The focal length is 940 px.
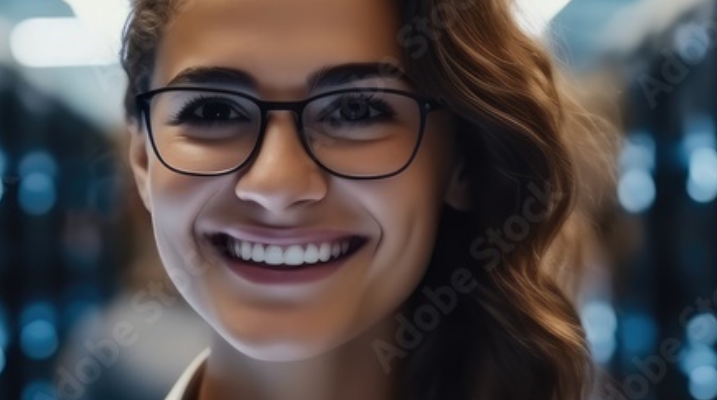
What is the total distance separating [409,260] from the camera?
3.54 ft

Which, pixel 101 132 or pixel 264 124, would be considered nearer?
pixel 264 124

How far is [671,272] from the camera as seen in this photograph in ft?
15.2

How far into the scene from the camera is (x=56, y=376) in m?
5.81

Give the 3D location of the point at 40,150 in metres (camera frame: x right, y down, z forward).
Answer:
(-2.08, -0.32, 6.03)

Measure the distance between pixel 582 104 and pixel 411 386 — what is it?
48 cm

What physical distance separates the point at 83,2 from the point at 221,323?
7.76 ft

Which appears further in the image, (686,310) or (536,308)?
(686,310)

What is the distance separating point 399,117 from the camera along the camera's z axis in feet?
3.53

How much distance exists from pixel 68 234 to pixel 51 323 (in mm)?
656

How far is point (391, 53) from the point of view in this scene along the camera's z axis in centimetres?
108

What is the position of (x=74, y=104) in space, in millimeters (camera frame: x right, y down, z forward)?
(-2050, -688, 6691)

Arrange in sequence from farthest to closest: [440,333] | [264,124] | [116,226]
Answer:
1. [116,226]
2. [440,333]
3. [264,124]

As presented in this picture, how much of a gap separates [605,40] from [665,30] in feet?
4.55

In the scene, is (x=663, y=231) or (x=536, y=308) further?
(x=663, y=231)

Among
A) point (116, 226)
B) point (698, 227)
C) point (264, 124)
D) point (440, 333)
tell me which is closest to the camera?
point (264, 124)

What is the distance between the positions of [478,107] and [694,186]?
11.2ft

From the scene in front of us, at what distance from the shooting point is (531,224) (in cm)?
119

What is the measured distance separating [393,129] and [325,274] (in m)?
0.18

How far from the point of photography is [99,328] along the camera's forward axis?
5.83 m

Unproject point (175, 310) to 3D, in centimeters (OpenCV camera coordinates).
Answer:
(-83, 50, 421)

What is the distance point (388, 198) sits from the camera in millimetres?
1040

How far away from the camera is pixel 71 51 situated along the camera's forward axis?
5.98m
